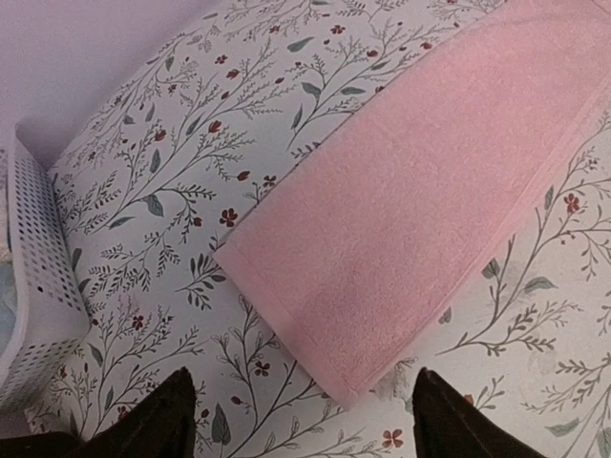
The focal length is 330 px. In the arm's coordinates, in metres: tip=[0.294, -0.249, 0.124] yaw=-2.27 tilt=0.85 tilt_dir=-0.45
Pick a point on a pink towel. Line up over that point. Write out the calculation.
Pink towel: at (364, 242)
Spot straight below the gripper: (352, 365)
Gap right in the picture ~ 0.011 m
Gap up in the picture ~ 0.085 m
Picture right, in the arm's axes = (cos(yaw), sin(yaw)) = (cos(-2.27), sin(-2.27)) = (-0.644, -0.765)
Picture up, in the arm's axes = (-sin(yaw), cos(yaw)) = (0.765, -0.644)
Move = gap right * picture right + gap up * picture up = 0.011 * (-0.644, -0.765) + 0.085 * (0.765, -0.644) = (0.058, -0.063) m
Target = tip + move = (0.294, -0.249) + (0.058, -0.063) = (0.352, -0.312) m
Length of the move = sqrt(0.058**2 + (-0.063)**2) = 0.086 m
Lined up to begin with (within 0.02 m)? 0.086 >= 0.02, so no
